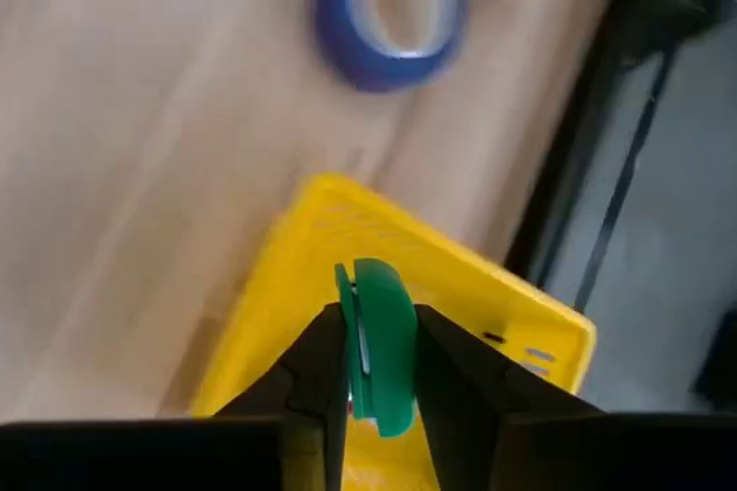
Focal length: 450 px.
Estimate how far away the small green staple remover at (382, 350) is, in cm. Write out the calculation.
Physical size ≈ 4.0 cm
Edges: (372, 258), (392, 437)
Size in pixels = √((392 - 372)² + (437 - 258)²) = 180 px
Distance from the camera = focal length × physical size / size in pixels = 450 × 4.0 / 180 = 10.0 cm
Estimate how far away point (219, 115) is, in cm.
16.8
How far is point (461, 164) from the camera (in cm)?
22.5
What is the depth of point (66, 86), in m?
0.14
